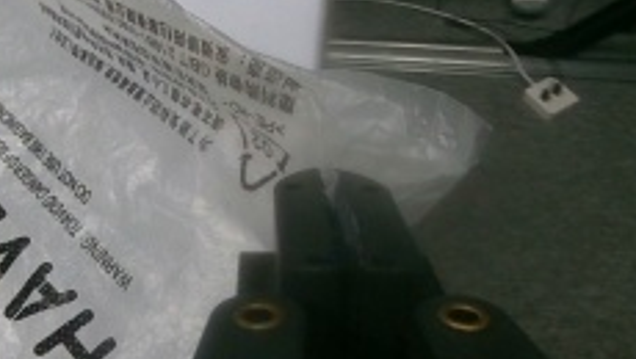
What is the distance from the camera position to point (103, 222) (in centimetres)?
14.6

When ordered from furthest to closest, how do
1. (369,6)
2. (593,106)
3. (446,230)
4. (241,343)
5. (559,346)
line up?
(369,6)
(593,106)
(446,230)
(559,346)
(241,343)

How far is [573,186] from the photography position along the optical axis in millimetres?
1074

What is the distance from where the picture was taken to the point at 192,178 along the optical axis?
0.152m

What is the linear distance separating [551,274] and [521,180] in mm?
189

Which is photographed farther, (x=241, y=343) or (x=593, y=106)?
(x=593, y=106)

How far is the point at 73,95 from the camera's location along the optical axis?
6.62 inches

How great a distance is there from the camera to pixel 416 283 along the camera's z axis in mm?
78

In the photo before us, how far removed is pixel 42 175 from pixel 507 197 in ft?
3.251

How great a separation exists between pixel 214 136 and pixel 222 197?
0.020 metres

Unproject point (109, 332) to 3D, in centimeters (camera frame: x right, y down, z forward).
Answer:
(-4.5, 3.3, 12.5)

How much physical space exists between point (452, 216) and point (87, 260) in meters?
0.947

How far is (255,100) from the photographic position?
15.6cm

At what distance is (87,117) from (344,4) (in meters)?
1.303

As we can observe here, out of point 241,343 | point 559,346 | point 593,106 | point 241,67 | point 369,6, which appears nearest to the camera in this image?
point 241,343

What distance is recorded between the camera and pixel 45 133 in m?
0.163

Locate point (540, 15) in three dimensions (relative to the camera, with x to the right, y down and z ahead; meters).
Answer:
(0.482, -0.357, 1.356)

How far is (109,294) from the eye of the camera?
132mm

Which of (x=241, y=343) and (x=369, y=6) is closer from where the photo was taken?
(x=241, y=343)

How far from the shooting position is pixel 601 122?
116.5cm

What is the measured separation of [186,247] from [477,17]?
4.360 ft

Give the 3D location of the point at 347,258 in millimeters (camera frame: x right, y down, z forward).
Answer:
(4, 11, 83)

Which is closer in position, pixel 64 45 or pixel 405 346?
pixel 405 346
